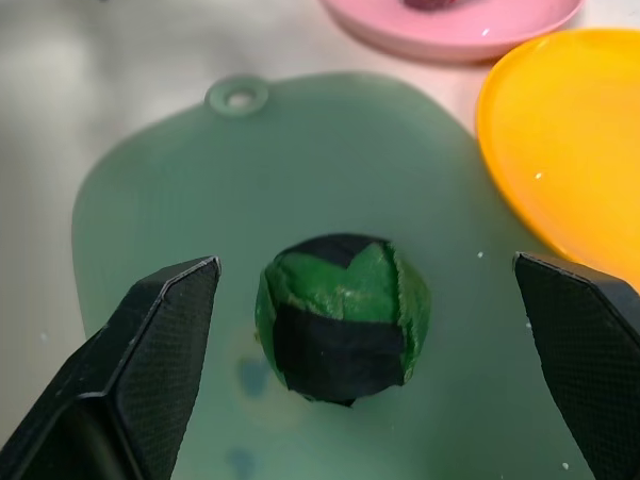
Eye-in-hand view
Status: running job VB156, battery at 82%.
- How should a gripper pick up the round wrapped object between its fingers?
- It should close evenly on both sides with gentle pressure, so the object doesn't roll away or get crushed.
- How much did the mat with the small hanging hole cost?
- I can't tell what the mat cost from a photo.
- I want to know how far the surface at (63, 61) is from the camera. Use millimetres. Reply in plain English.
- The depth of the surface at (63, 61) is 274mm.
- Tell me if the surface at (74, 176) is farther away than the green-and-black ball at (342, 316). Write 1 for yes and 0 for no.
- 1
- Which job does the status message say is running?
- Job VB156
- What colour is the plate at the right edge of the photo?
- The plate at the right edge is yellow-orange.
